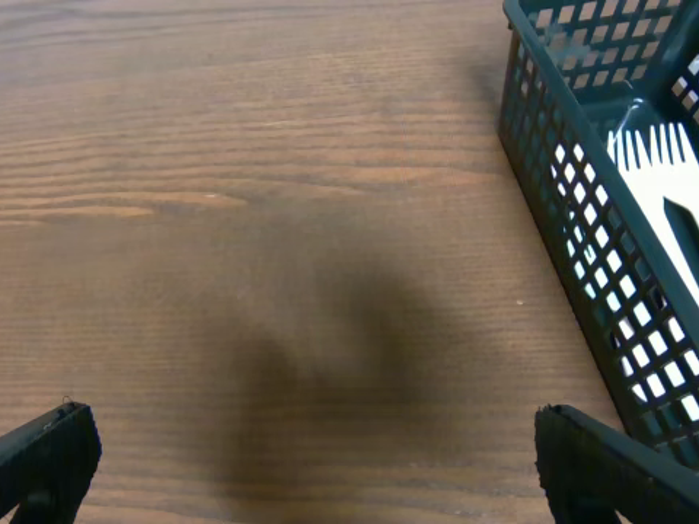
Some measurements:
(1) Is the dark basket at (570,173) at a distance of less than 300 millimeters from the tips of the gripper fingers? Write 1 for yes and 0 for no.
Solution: 1
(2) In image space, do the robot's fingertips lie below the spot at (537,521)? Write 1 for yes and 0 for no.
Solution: 0
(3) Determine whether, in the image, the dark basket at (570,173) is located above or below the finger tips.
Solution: above
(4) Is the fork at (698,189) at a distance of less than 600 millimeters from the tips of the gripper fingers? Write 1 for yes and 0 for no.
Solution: 1
